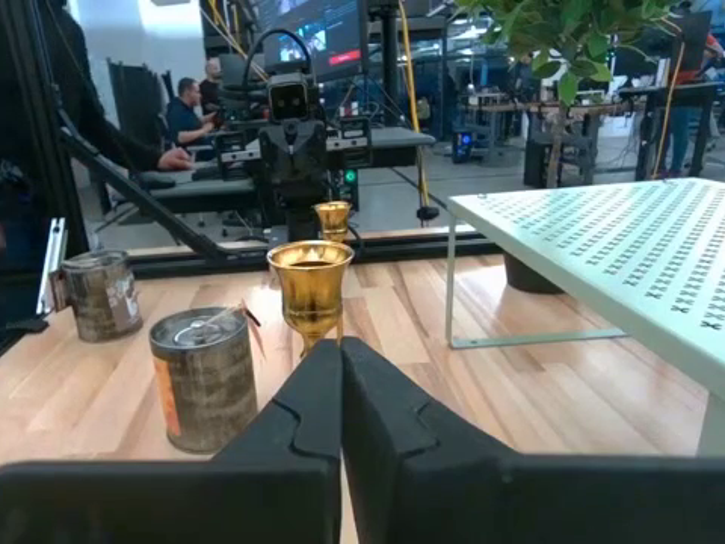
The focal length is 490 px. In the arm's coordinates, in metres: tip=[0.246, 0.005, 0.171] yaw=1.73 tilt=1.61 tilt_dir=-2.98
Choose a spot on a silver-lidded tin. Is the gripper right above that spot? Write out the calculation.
Silver-lidded tin: pixel (200, 337)
Going straight down, the gripper lands: below the image
Error right in the image ≈ -0.084 m
Error up in the image ≈ 0.220 m
Image right, in the arm's axes = (cos(yaw), sin(yaw)) = (cos(1.73), sin(1.73)) = (-0.159, 0.987)
Image up, in the arm's axes = (-sin(yaw), cos(yaw)) = (-0.987, -0.159)
Move = error right × image right + error up × image up = -0.084 × (-0.159, 0.987) + 0.220 × (-0.987, -0.159) = (-0.204, -0.118) m
Target = tip + move = (0.246, 0.005) + (-0.204, -0.118) = (0.042, -0.113) m
Length of the move = √((-0.204)² + (-0.118)²) = 0.236 m
Lined up (within 0.02 m)? 0.236 ≥ 0.02, so no
